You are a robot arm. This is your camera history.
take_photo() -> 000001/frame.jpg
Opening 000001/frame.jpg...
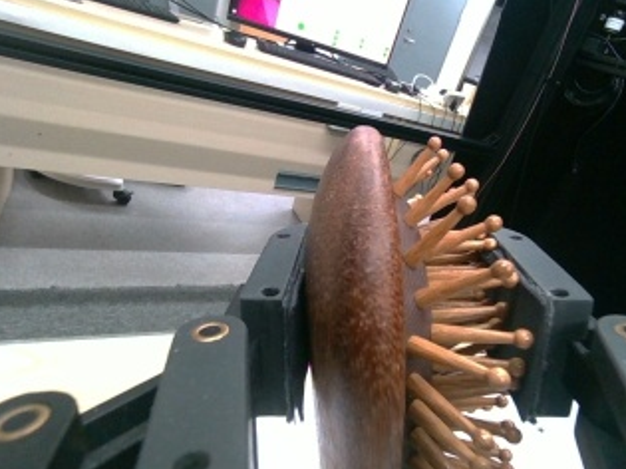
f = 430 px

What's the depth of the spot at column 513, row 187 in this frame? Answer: 4 feet
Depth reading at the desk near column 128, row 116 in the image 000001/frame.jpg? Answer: 4 feet
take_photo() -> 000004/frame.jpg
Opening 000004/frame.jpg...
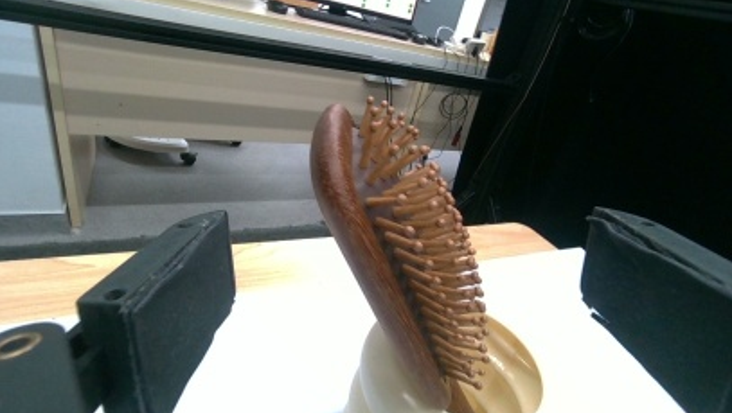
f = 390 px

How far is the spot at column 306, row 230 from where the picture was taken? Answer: 5 feet
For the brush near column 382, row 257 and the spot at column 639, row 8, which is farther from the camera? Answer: The spot at column 639, row 8
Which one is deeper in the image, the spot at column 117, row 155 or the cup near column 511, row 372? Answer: The spot at column 117, row 155
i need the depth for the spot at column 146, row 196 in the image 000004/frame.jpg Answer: 5 feet
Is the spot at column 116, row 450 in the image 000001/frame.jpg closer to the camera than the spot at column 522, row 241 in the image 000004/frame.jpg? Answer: Yes
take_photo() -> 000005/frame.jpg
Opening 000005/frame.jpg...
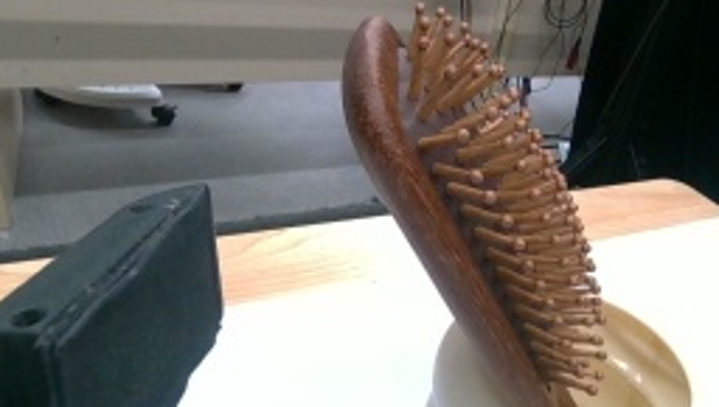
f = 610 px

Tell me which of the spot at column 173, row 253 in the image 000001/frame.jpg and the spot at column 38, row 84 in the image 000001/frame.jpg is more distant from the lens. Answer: The spot at column 173, row 253 in the image 000001/frame.jpg
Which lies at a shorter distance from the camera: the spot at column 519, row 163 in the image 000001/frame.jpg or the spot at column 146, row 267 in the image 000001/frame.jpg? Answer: The spot at column 519, row 163 in the image 000001/frame.jpg
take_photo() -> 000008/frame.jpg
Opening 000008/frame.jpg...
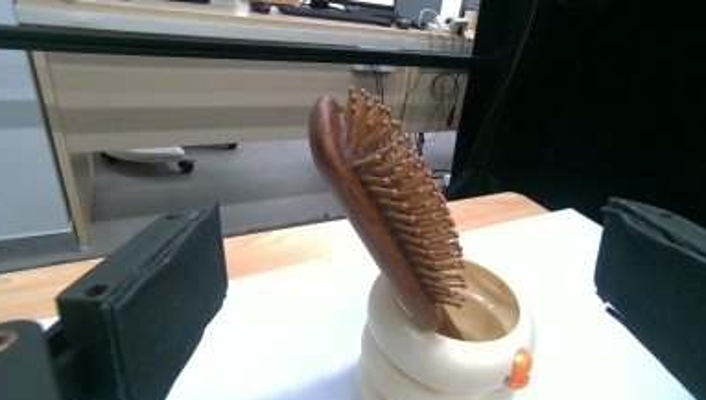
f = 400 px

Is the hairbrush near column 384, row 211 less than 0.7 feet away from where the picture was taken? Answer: Yes
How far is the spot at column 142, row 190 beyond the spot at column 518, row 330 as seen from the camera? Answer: 5 feet
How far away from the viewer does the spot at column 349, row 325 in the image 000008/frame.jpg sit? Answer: 1 foot
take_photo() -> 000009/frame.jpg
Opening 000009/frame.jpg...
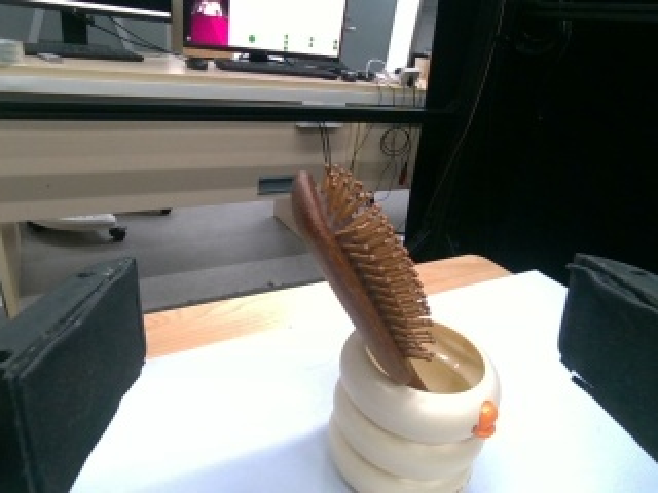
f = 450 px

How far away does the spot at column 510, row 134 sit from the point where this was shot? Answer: 5 feet
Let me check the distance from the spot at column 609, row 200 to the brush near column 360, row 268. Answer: 4 feet
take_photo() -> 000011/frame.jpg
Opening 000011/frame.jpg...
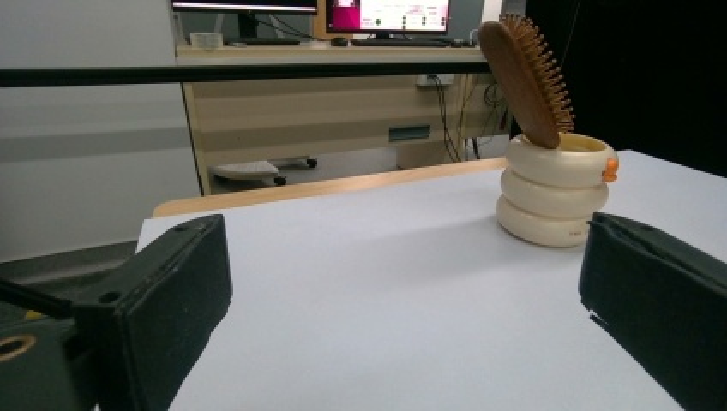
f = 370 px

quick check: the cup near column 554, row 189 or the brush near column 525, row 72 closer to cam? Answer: The brush
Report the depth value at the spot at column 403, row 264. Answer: 1 foot
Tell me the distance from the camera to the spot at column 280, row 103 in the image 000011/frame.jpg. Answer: 5 feet
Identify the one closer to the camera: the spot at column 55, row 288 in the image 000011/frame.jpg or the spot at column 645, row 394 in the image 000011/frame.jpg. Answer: The spot at column 645, row 394 in the image 000011/frame.jpg
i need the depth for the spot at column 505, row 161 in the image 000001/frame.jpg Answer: 4 feet
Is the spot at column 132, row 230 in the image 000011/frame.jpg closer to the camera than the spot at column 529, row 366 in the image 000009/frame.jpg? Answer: No
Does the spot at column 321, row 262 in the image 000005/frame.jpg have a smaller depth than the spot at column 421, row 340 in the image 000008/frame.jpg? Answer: No
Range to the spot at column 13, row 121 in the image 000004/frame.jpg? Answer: 3 feet
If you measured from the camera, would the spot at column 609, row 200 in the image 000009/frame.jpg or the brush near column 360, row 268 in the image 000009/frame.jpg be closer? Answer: The brush near column 360, row 268 in the image 000009/frame.jpg
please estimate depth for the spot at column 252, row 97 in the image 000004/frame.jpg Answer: 4 feet
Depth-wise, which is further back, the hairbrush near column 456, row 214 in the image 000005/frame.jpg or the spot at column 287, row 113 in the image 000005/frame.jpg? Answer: The spot at column 287, row 113 in the image 000005/frame.jpg
